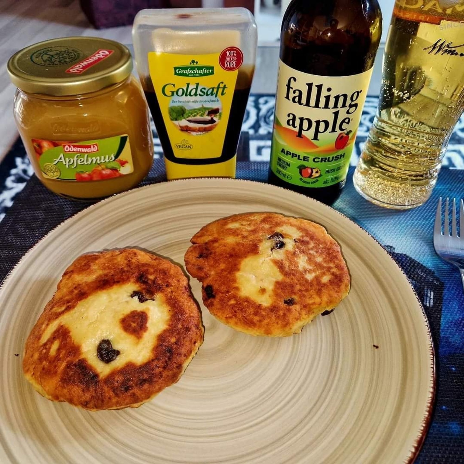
Query: Which of the golden brown pancake at 114,332 and the glass jar of applesauce at 82,116 is the camera farther from?
Result: The glass jar of applesauce
Query: teleop here, will the yellow syrup label at 195,98 fit between the pads at 0.95 inches open? Reply YES or NO.
Result: NO
Query: Teleop here, how wide is the golden brown pancake at 114,332 so I can set the jaws?
Result: Approx. 4.2 inches
Query: Set the gripper width for the falling apple label at 315,125: how wide is it?
Result: Approx. 3.1 inches
Query: How much does the gold metal jar lid at 70,66 measure along its longest side?
Result: Approx. 3.3 inches
Query: How wide is the glass jar of applesauce at 82,116 from the gripper's point of view?
Result: Approx. 3.5 inches
